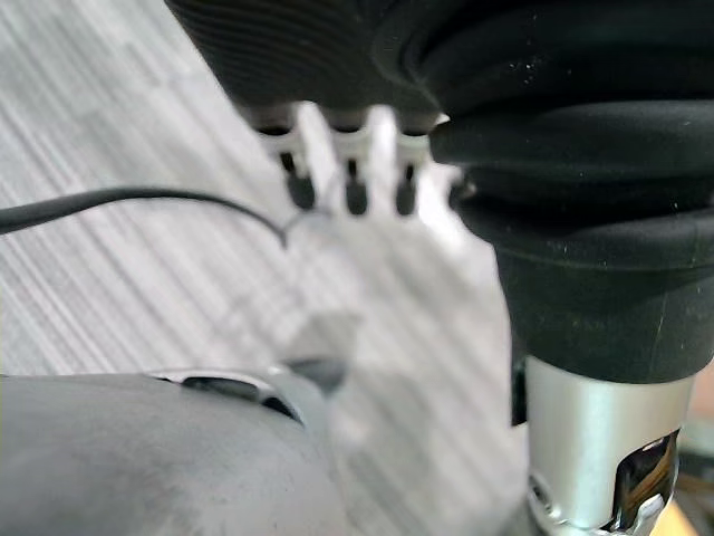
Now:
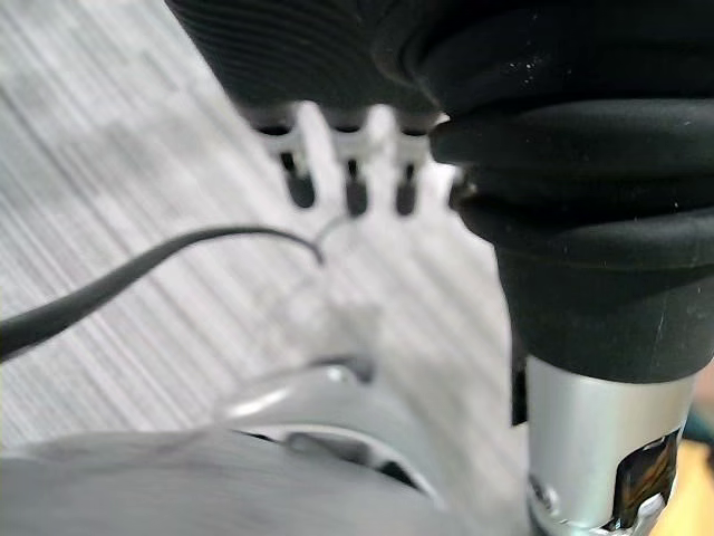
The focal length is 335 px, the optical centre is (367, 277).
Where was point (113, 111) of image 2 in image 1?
[92, 101]
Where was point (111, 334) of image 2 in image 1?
[75, 326]
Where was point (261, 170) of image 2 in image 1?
[241, 169]
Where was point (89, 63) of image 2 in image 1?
[71, 51]
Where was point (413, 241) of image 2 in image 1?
[389, 248]
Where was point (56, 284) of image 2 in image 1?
[20, 272]
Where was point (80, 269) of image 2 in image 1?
[47, 258]
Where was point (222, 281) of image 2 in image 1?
[195, 278]
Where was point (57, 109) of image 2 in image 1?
[35, 96]
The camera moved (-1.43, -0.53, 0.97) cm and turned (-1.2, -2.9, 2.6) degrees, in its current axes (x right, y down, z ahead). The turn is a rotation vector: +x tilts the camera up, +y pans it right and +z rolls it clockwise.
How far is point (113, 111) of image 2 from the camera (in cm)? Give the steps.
Same point in image 1: (92, 101)
Lens distortion: small
Without the rotation = (92, 101) rotated by (1.2, 2.9, -2.6) degrees = (109, 111)
Shift in x = 109 - 113 = -4 px, too small to triangulate
Depth by eye ≈ 54.7 cm
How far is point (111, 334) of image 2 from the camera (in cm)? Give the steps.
Same point in image 1: (75, 326)
Lens distortion: small
Without the rotation = (75, 326) rotated by (1.2, 2.9, -2.6) degrees = (107, 329)
Shift in y = 329 - 334 = -5 px, too small to triangulate
Depth by eye ≈ 48.6 cm
